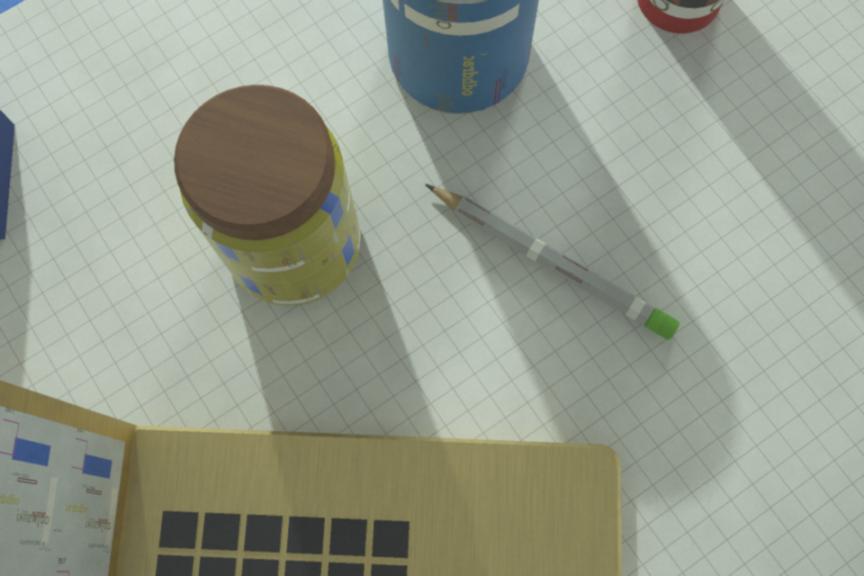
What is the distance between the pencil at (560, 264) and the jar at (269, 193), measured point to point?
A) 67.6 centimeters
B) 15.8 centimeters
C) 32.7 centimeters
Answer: B)
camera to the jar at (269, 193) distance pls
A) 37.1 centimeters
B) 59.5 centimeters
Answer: A)
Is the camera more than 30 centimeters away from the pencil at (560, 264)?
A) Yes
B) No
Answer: A)
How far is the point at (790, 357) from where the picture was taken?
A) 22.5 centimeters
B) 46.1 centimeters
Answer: B)
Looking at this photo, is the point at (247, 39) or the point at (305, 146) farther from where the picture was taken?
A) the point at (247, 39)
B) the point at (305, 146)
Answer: A)
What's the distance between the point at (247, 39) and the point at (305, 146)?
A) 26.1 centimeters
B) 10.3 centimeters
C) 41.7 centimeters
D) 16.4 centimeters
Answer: D)
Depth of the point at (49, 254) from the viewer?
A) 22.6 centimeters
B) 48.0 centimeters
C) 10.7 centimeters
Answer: B)
